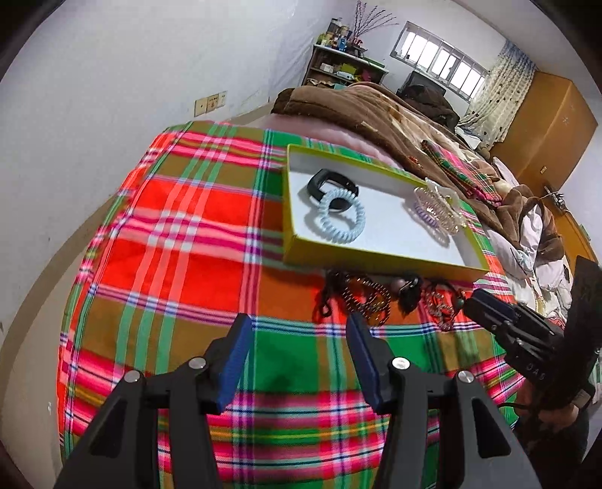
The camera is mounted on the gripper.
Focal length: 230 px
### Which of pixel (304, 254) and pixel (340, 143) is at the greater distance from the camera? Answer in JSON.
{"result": "pixel (340, 143)"}

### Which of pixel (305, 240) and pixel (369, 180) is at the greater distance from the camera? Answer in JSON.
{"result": "pixel (369, 180)"}

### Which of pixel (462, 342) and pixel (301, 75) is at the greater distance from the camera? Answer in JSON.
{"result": "pixel (301, 75)"}

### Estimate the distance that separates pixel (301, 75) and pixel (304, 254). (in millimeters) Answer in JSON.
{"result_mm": 2302}

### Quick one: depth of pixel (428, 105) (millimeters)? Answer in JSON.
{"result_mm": 1597}

